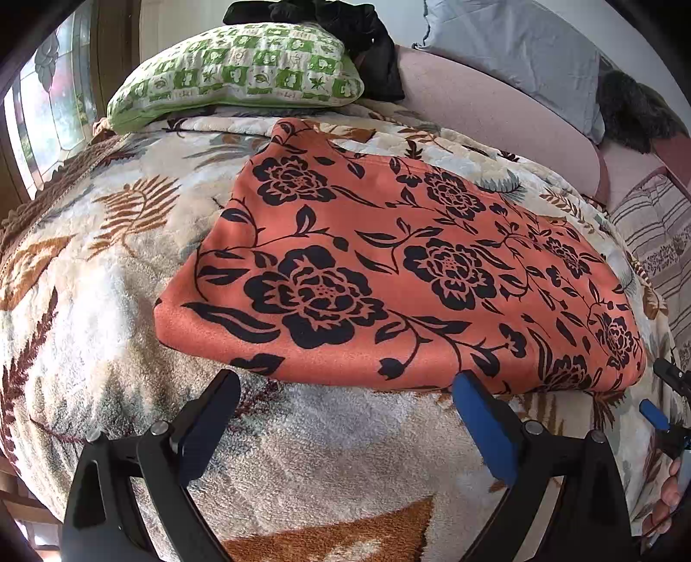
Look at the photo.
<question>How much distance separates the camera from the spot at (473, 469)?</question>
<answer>12.3 centimetres.</answer>
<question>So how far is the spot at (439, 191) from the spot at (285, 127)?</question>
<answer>18.0 centimetres.</answer>
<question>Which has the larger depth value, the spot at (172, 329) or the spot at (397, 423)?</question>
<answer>The spot at (397, 423).</answer>
